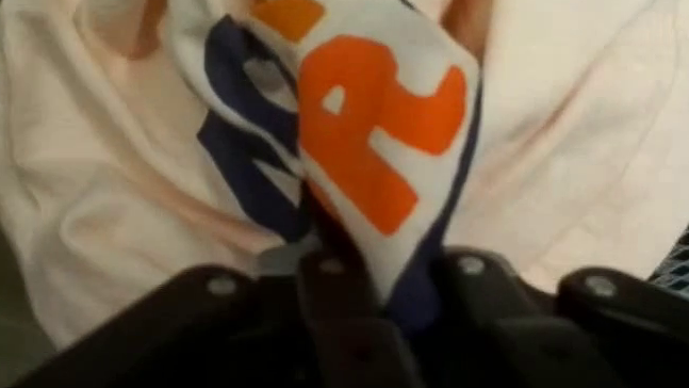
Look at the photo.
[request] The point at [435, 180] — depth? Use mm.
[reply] 131 millimetres
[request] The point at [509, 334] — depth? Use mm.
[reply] 109 millimetres
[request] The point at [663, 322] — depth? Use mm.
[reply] 122 millimetres
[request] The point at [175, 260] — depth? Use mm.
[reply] 167 millimetres
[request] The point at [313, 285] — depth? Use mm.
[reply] 124 millimetres
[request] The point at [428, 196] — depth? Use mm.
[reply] 130 millimetres
